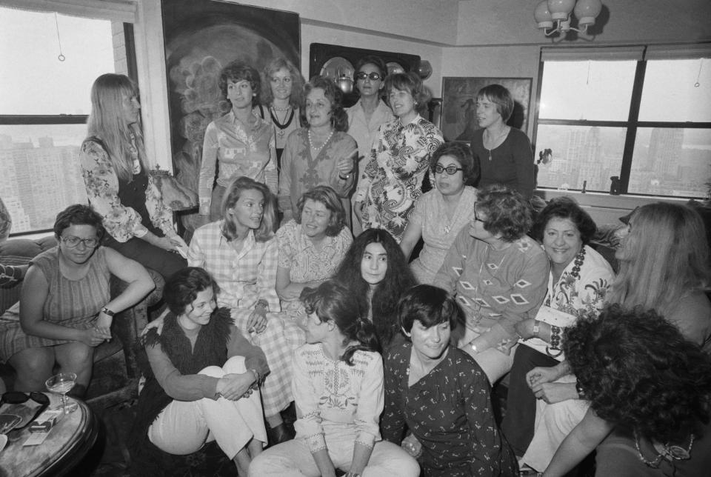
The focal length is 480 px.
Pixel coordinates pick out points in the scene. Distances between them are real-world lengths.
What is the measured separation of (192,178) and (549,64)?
513 cm

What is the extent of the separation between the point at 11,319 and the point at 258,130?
199 centimetres

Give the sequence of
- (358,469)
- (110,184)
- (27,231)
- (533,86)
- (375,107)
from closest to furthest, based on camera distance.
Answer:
(358,469) < (110,184) < (27,231) < (375,107) < (533,86)

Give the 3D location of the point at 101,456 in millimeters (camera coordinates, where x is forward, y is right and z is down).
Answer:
(2527, -1332, 1145)

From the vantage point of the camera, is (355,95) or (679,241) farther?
(355,95)

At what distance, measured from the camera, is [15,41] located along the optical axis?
10.6 feet

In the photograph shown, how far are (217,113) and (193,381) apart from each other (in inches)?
98.7

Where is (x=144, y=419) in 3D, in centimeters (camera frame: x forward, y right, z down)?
(227, -99, 85)

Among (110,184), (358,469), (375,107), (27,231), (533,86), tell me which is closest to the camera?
(358,469)

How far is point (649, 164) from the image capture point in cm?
643

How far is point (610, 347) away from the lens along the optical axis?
1587 millimetres

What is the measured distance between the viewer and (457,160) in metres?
3.04

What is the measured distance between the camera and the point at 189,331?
2385 mm

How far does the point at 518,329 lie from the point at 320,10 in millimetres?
3745

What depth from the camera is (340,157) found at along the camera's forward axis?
12.0ft

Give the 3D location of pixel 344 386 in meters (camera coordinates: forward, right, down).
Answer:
(2.13, -0.05, 0.65)

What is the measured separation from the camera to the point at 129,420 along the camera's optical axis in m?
2.79

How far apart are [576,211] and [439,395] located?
125cm

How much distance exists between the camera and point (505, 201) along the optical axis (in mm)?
2602

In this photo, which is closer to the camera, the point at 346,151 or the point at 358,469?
the point at 358,469

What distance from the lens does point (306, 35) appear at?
4.89 meters

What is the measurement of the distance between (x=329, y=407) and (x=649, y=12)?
624cm
